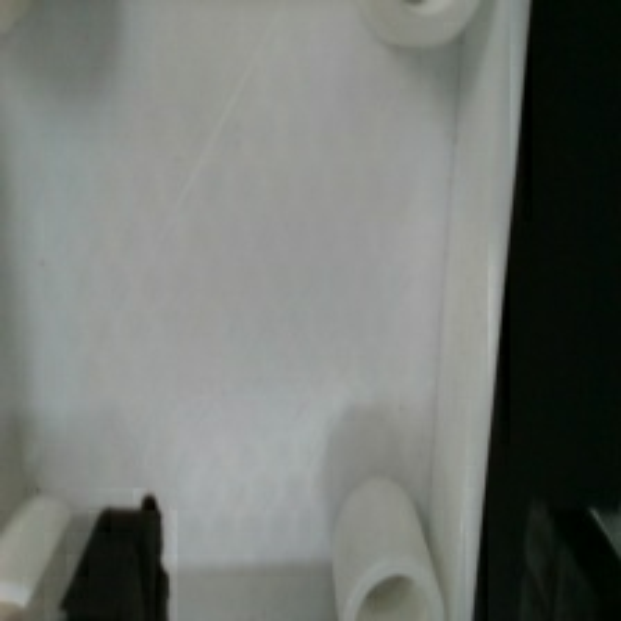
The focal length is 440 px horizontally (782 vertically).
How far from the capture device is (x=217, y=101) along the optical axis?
0.417 feet

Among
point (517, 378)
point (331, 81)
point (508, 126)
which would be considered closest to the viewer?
point (508, 126)

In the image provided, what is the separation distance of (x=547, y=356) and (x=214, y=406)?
11.5 centimetres

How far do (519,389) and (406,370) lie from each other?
42mm

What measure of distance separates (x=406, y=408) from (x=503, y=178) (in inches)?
2.30

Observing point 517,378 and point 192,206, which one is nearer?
point 192,206

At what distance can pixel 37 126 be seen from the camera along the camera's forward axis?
0.125 metres

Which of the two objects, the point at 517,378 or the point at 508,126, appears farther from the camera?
the point at 517,378

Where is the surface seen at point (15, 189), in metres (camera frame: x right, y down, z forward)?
(-0.087, -0.019, 0.128)

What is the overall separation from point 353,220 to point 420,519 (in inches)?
2.67

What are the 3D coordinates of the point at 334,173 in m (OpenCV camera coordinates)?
(0.006, -0.023, 0.134)

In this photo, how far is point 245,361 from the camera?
0.144 meters

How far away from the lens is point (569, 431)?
0.523ft

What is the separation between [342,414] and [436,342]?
0.113 feet

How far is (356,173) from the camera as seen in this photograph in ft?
0.440

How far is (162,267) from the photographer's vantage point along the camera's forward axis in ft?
0.445

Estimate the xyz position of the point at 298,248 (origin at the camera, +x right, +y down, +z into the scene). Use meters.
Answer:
(-0.005, -0.010, 0.137)

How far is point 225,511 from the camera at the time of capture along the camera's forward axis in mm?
153

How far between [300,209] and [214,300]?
0.032 metres

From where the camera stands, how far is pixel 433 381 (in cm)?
15.0

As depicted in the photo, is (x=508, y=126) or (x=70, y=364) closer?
(x=508, y=126)

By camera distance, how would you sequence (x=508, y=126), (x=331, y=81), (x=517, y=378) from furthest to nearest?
1. (x=517, y=378)
2. (x=331, y=81)
3. (x=508, y=126)

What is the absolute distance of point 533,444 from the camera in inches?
6.28
